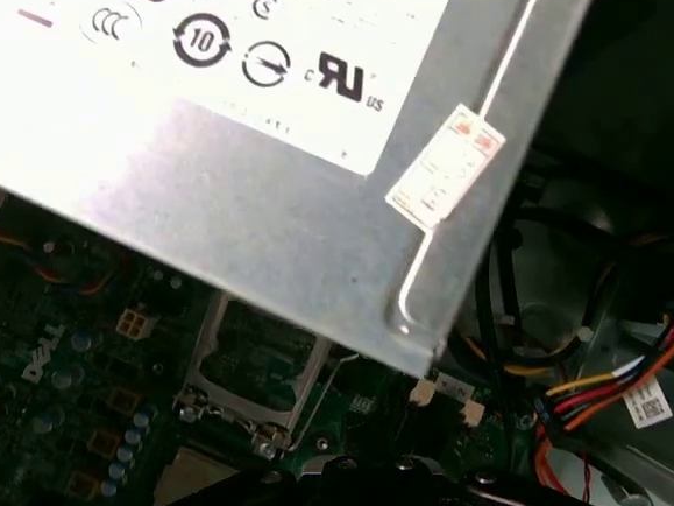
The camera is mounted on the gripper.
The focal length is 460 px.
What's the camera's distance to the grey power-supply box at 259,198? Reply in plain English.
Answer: It's about 5.5 centimeters away.
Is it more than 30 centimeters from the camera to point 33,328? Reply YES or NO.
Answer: NO
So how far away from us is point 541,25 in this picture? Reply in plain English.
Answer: It's about 5.7 centimeters away.
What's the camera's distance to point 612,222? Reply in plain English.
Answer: Approximately 21.2 centimeters.
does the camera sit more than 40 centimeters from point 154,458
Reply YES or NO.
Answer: NO
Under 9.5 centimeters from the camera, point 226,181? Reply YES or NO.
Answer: YES
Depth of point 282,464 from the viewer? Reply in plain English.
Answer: I'd estimate 19.2 centimeters.
